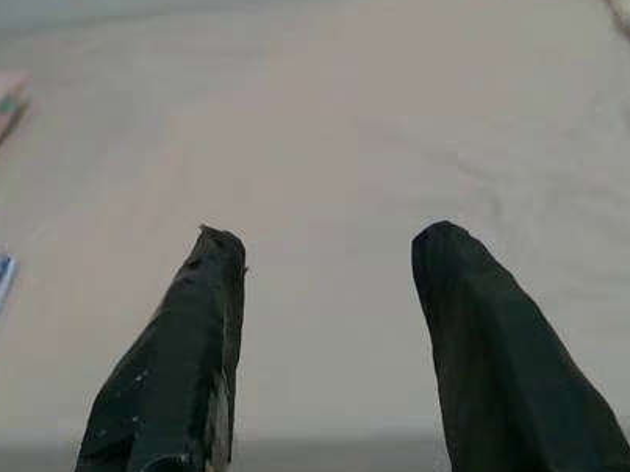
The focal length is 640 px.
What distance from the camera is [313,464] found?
51.4cm

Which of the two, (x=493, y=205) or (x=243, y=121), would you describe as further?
(x=243, y=121)

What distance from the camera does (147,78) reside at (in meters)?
0.949

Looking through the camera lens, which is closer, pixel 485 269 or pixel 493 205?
pixel 485 269

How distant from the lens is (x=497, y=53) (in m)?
0.847

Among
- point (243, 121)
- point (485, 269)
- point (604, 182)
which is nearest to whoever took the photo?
point (485, 269)

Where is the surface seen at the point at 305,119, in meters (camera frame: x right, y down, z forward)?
(-0.012, -0.151, 0.815)

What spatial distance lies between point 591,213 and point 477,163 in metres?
0.130

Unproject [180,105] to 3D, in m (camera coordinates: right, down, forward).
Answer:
(-0.189, -0.184, 0.878)

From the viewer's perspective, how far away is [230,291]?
0.295 ft

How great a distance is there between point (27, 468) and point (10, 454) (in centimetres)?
2.0

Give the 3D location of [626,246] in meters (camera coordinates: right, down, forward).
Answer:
(0.276, 0.008, 0.591)

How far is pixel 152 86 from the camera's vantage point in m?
0.928

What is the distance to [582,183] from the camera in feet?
2.150

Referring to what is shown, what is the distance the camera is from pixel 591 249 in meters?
0.596

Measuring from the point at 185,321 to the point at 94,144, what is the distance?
834 mm

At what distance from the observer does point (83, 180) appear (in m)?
0.799

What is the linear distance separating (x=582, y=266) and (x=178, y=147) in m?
0.490

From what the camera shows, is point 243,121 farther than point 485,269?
Yes

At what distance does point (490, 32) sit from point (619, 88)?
20.6 cm

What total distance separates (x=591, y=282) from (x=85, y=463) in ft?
1.866

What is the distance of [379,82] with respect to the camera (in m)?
0.847

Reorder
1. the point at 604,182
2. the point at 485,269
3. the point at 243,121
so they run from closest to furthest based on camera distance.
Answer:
1. the point at 485,269
2. the point at 604,182
3. the point at 243,121
